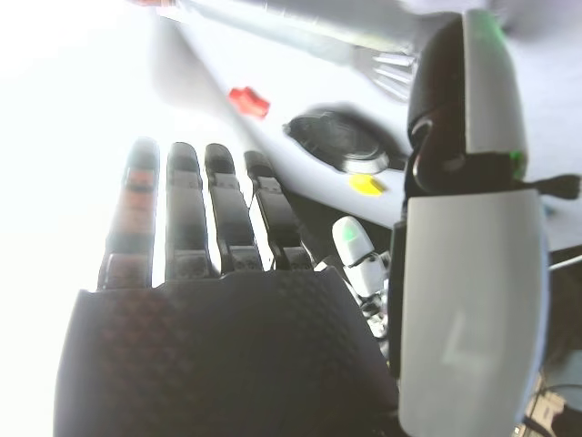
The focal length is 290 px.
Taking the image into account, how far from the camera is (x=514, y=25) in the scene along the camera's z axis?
186 mm

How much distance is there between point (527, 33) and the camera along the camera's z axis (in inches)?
7.36

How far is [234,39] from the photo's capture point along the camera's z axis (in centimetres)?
33.7

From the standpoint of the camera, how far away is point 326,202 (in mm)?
832

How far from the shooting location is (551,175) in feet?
1.022

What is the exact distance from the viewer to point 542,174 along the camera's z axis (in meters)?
0.318

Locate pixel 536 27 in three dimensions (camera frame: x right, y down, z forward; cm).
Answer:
(16.5, -13.9, 18.1)

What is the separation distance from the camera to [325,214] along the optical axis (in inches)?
33.60

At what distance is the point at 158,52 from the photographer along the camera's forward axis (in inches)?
15.29

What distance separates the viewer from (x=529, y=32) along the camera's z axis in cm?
18.6
